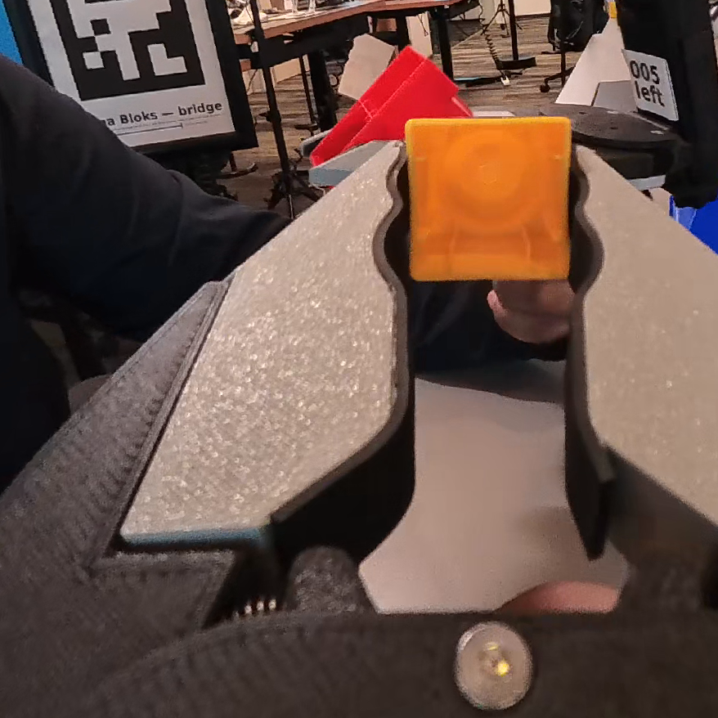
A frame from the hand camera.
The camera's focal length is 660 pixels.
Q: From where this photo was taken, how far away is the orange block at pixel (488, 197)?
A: It's about 11.8 cm away.
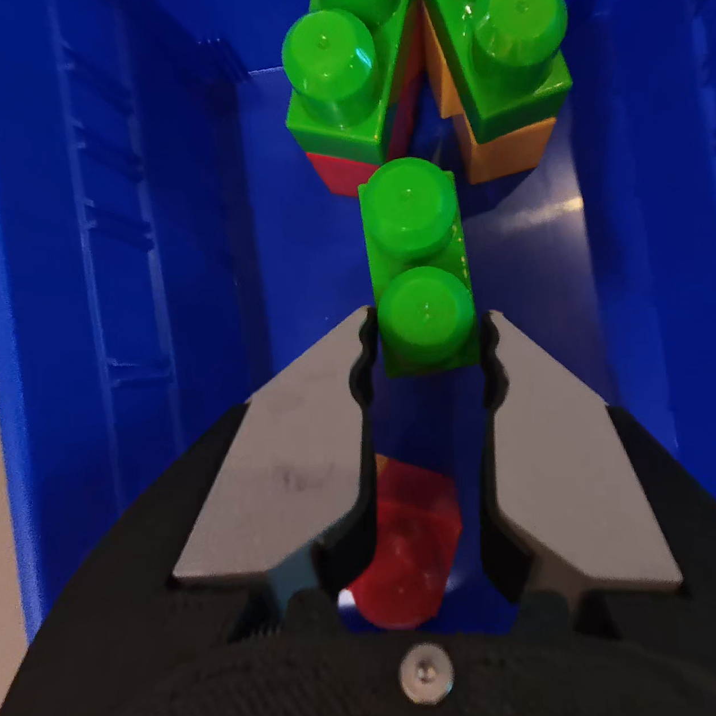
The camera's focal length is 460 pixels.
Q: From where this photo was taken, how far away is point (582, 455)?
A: It's about 7.7 cm away.
